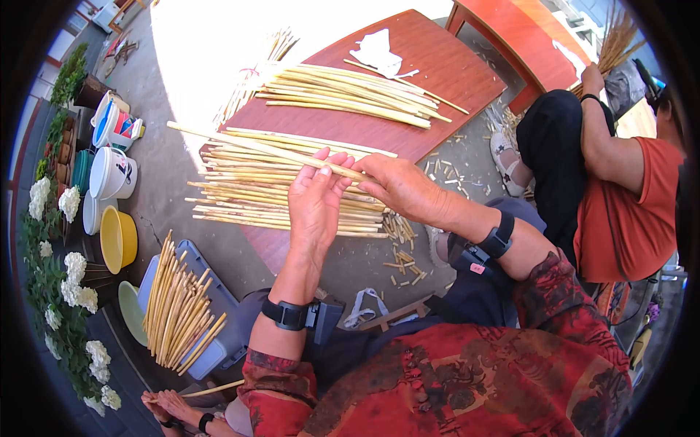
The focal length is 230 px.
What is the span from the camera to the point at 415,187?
0.256 metres

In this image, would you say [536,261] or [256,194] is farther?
[256,194]

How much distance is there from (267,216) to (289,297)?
0.305 metres

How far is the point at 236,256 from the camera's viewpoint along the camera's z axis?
75.0cm

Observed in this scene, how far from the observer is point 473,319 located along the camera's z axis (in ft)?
1.124

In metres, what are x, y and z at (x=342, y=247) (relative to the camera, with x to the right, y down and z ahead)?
(-0.024, 0.097, 0.716)

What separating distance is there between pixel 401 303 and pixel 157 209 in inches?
45.48

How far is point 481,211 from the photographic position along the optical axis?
250mm

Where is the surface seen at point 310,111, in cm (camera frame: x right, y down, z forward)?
(-10.5, -27.1, 53.0)

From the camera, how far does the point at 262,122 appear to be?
1.771ft

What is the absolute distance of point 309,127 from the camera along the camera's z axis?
0.531 meters

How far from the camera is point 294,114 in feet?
1.752

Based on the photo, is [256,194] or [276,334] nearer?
[276,334]

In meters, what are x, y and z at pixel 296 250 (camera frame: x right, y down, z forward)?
(-0.065, 0.041, 0.264)

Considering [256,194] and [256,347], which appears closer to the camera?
[256,347]

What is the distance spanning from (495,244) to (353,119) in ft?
1.439

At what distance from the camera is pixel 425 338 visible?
28.4cm

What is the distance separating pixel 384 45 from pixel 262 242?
0.651m

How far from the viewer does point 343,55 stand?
52.8 cm

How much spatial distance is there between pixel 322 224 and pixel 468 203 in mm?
186

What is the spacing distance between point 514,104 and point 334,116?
0.751m
